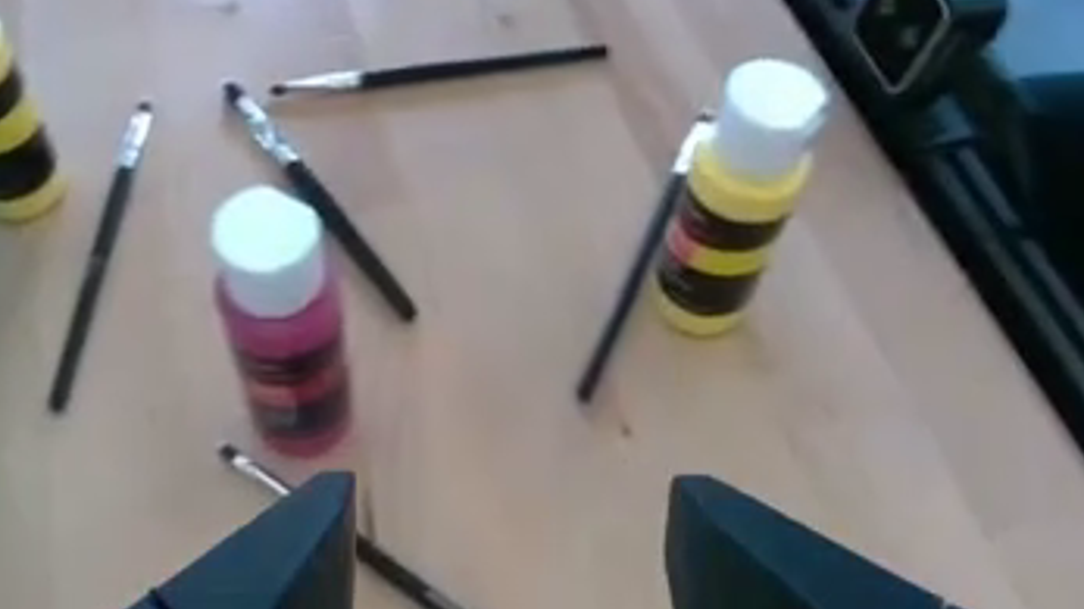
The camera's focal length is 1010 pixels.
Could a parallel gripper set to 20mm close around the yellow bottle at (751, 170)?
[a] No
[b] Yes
[a] No
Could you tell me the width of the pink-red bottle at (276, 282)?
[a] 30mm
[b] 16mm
[a] 30mm
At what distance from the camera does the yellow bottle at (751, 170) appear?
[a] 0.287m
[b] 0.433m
[a] 0.287m
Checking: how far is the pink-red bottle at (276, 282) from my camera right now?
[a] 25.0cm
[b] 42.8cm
[a] 25.0cm
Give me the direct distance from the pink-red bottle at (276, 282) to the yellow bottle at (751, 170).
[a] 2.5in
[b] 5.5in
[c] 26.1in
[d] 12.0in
[b] 5.5in
